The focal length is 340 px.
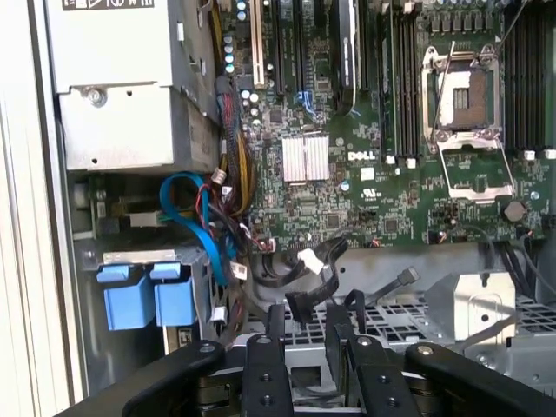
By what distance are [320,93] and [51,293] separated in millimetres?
270

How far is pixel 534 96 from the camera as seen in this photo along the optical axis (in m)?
0.327

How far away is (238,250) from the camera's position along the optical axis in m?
0.283

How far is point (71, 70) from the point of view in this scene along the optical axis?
18.7 centimetres

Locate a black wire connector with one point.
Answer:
(300, 306)

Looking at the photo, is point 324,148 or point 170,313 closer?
point 170,313

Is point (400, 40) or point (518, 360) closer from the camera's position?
point (518, 360)

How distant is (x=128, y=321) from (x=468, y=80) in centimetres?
35.7

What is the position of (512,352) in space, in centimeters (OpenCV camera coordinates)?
(18.5, 11.1, 26.9)

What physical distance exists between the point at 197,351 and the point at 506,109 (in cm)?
36.4

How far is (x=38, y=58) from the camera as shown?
184mm

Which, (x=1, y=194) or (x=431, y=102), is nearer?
(x=431, y=102)

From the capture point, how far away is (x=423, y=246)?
35.5 cm

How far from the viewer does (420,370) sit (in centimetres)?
10.2

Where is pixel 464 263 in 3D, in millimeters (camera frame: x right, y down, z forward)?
(195, 54, 358)

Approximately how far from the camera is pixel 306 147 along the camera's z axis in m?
0.327

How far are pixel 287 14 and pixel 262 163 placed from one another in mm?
142

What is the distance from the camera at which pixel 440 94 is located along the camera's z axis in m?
0.324
